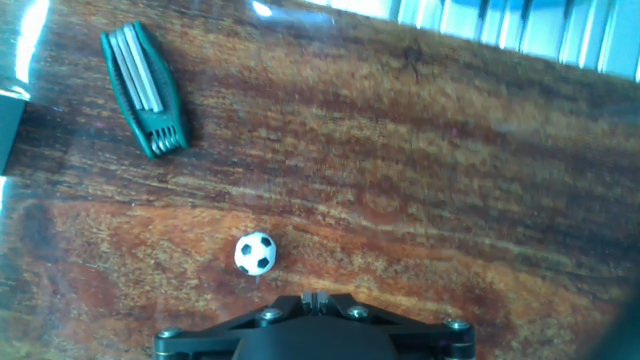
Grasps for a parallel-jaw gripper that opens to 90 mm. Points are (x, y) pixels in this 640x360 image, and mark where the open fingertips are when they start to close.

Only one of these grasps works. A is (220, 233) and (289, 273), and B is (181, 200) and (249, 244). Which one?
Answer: A

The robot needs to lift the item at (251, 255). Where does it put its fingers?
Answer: [[227, 239], [287, 260]]

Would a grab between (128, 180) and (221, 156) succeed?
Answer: No

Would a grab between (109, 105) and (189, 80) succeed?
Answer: Yes

